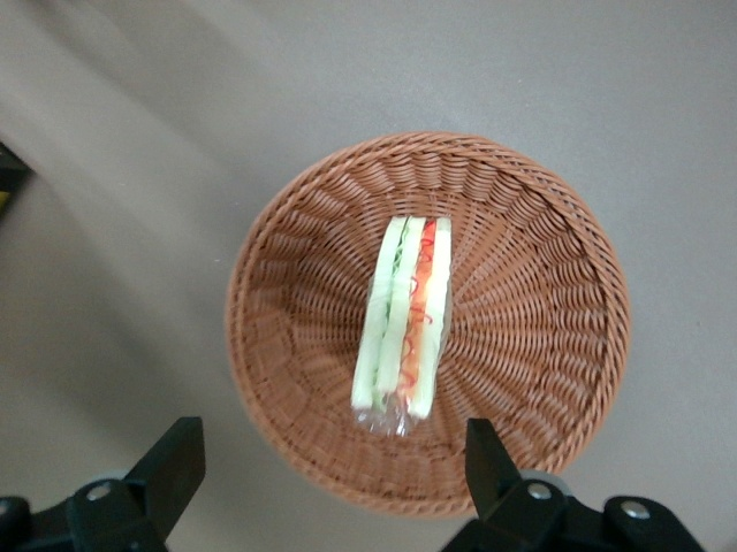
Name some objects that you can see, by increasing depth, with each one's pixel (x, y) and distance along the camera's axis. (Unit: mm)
- wrapped sandwich: [405, 327], 280 mm
- brown wicker basket: [537, 347], 359 mm

